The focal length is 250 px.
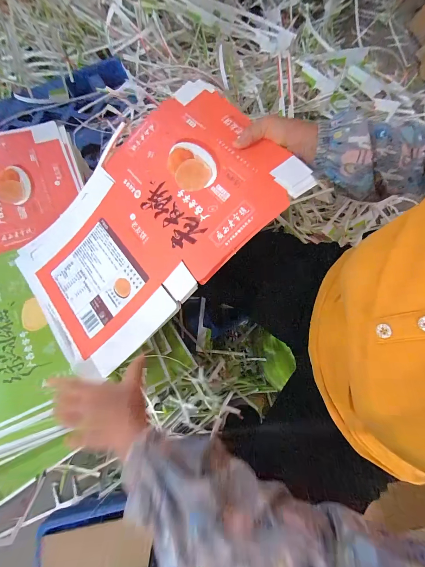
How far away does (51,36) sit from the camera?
0.90 metres

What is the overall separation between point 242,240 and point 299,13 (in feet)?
4.62

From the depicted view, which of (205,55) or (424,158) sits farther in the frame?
(205,55)

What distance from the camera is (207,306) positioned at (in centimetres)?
65.2

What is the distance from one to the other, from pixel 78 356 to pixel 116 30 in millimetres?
1090

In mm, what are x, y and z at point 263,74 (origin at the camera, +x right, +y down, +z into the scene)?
(162, -659, 785)

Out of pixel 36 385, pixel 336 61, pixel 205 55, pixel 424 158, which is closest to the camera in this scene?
pixel 424 158

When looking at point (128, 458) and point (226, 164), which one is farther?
point (226, 164)

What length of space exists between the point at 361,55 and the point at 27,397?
1.12 meters

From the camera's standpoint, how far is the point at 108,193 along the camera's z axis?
446 millimetres

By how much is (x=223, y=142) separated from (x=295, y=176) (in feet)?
0.41

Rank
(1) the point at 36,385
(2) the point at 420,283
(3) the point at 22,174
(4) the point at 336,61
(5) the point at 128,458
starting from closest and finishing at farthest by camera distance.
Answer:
(2) the point at 420,283
(5) the point at 128,458
(1) the point at 36,385
(3) the point at 22,174
(4) the point at 336,61

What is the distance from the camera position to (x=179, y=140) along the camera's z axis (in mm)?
407

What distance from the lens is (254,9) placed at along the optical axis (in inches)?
42.80

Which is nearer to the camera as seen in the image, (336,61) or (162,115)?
(162,115)

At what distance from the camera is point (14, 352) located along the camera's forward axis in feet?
1.43

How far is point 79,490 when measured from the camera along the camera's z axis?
631mm

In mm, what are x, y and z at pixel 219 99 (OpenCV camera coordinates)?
(11, -302, 408)

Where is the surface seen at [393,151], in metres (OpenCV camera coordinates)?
(0.251, -0.182, 0.344)

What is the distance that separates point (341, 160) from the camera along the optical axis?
360 mm

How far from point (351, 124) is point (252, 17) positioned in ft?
3.56

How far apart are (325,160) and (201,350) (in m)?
0.47

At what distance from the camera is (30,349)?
440 mm
